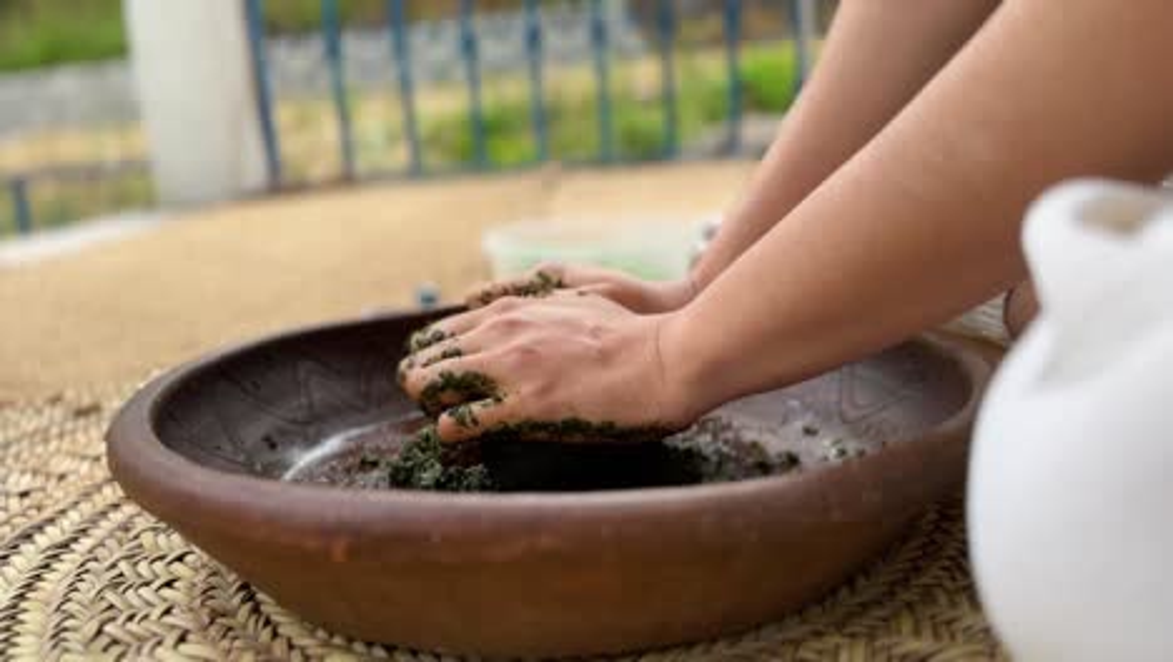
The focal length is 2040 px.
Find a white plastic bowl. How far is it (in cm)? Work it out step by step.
Pixel: (595, 246)
Edge pixels: (484, 246), (695, 244)
Apparent size = sqrt((695 - 484)**2 + (246 - 244)**2) = 211 px
Real size ~ 19.0 cm
Depth = focal length * real size / apparent size = 2040 * 19.0 / 211 = 183.7 cm
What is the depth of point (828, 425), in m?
1.270
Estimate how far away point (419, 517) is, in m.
0.948
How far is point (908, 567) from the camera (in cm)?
112.7
